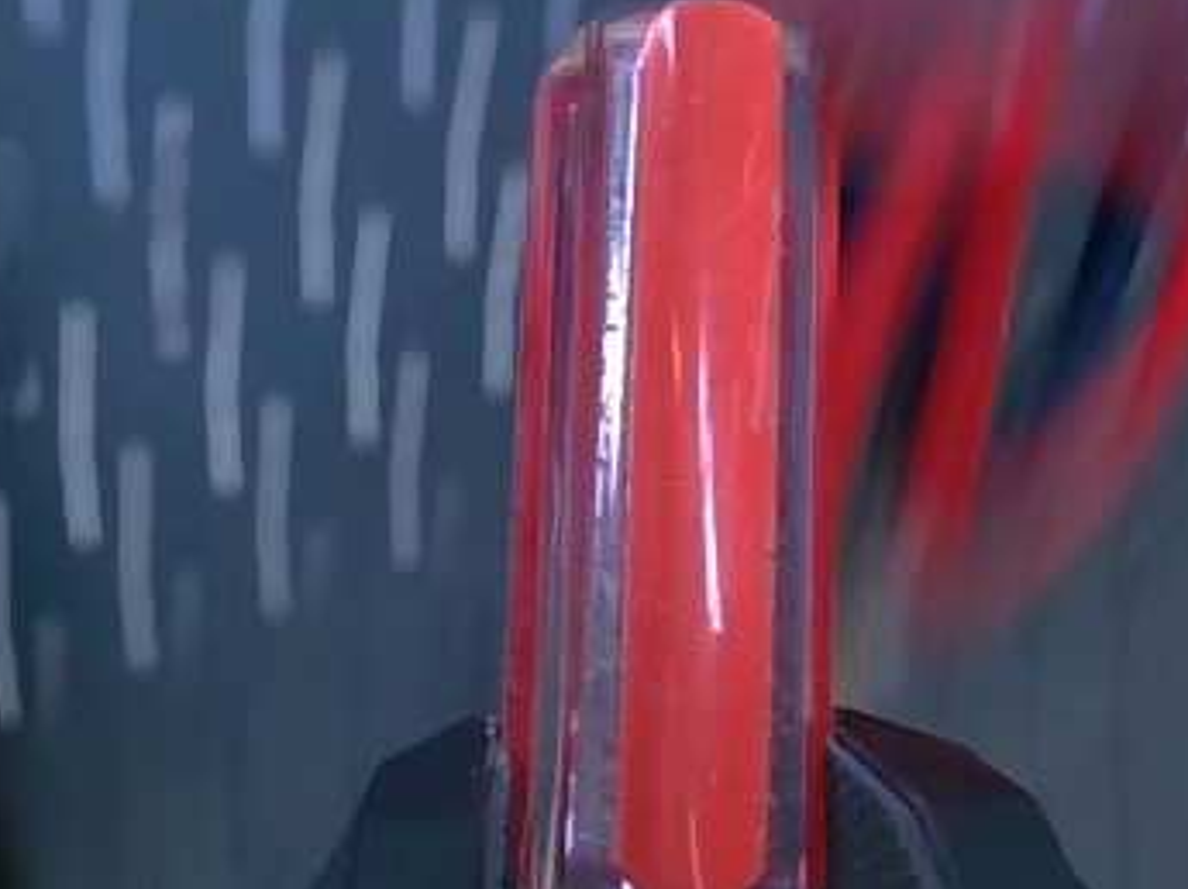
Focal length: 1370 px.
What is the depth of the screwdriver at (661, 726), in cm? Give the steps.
True size ≈ 2.2 cm
Endpoints: (504, 725), (824, 728)
Size in the image = √((824 - 504)² + (728 - 725)²) = 320 px
Distance from the camera = focal length × true size / size in the image = 1370 × 2.2 / 320 = 9.4 cm
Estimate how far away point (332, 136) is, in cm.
19.3
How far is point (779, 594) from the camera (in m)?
0.090
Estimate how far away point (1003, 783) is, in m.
0.084
